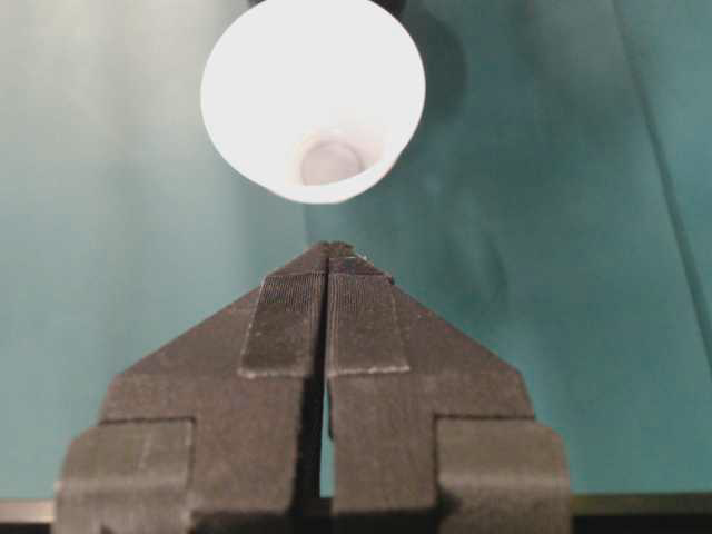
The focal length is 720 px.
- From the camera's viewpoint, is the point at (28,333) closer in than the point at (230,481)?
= No.
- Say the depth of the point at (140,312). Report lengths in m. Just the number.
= 0.309
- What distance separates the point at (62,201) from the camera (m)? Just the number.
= 0.322
